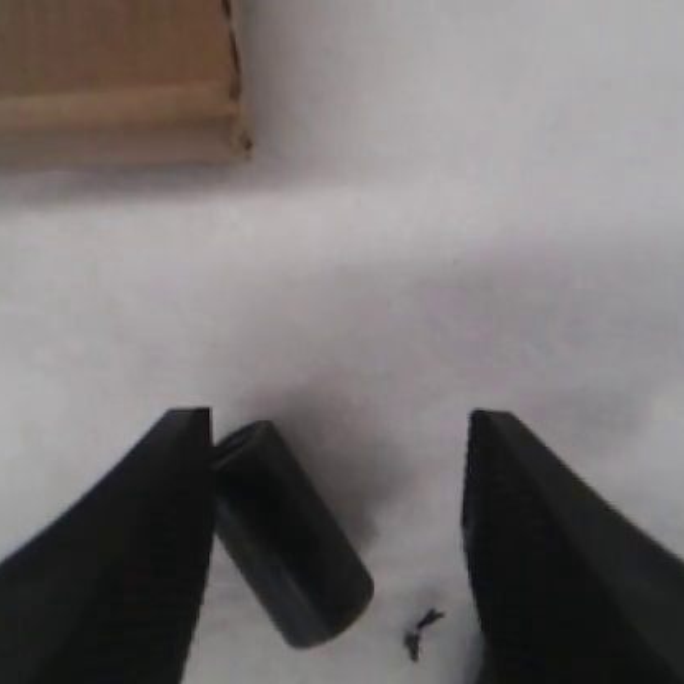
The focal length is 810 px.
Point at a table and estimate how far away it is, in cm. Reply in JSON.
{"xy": [599, 223], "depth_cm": 15.6}
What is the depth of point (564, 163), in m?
0.155
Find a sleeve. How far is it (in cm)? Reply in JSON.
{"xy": [289, 554], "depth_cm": 12.7}
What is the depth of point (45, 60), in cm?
14.3
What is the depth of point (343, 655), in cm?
14.9
